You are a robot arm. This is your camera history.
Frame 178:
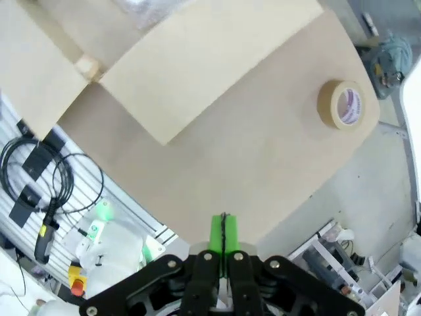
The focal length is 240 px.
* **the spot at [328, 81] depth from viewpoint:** 445 mm
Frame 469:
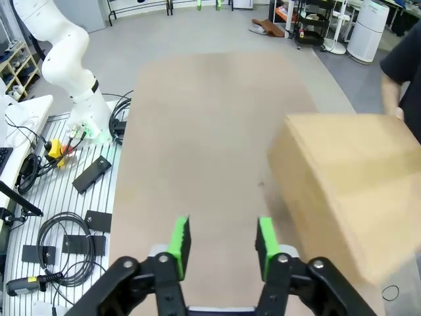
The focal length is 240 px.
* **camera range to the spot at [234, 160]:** 583 mm
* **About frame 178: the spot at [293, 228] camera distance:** 1698 mm
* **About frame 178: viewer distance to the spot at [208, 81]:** 297 mm
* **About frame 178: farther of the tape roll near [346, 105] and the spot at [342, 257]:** the spot at [342, 257]
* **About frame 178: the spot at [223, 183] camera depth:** 471 mm
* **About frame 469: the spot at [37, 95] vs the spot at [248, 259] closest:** the spot at [248, 259]
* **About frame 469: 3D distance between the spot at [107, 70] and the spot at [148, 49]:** 562 mm
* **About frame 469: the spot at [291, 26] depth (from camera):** 2502 mm
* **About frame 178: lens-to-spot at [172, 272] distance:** 100 mm
